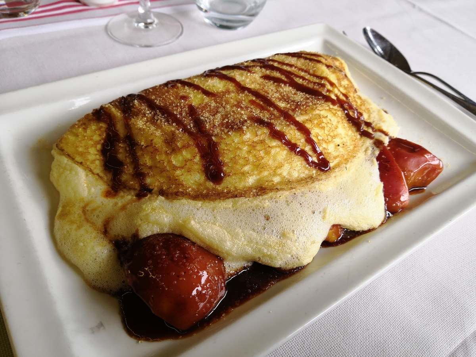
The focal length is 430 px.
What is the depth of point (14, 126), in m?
0.24
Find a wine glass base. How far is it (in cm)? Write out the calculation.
Location: (144, 33)
Endpoints: (106, 29), (181, 31)
Size in the image = sqrt((181 - 106)^2 + (31 - 29)^2) = 75 px
Physical size: about 6.7 cm
Depth = focal length * physical size / size in the image = 430 * 6.7 / 75 = 38.4 cm
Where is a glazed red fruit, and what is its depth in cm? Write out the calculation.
Location: (175, 278)
Endpoints: (129, 249), (216, 304)
Size in the image = sqrt((216 - 129)^2 + (304 - 249)^2) = 103 px
Physical size: about 4.9 cm
Depth = focal length * physical size / size in the image = 430 * 4.9 / 103 = 20.5 cm
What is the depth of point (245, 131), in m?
0.23
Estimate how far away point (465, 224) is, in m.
0.27
